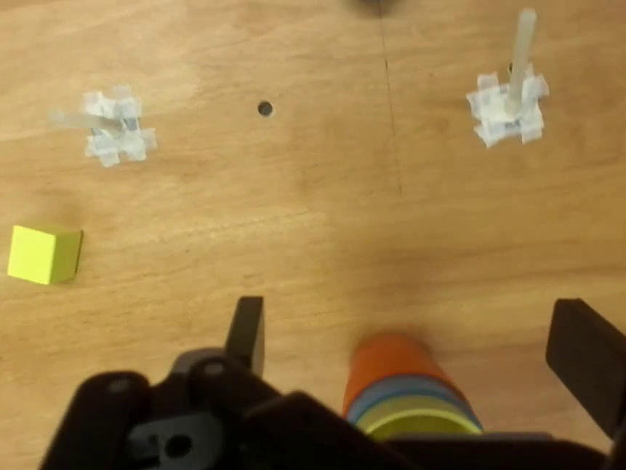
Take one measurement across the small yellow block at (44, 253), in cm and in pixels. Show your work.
Real size ≈ 3.6 cm
Edge pixels: (42, 284), (46, 229)
Apparent size = sqrt((46 - 42)^2 + (284 - 229)^2) = 55 px
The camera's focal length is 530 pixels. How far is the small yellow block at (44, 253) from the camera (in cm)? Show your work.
Distance = focal length * real size / apparent size = 530 * 3.6 / 55 = 34.7 cm
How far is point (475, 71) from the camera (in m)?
0.334
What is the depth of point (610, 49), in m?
0.327
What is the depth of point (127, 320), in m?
0.380
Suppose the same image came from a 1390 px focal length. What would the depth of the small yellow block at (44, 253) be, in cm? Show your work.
Distance = focal length * real size / apparent size = 1390 * 3.6 / 55 = 91.0 cm
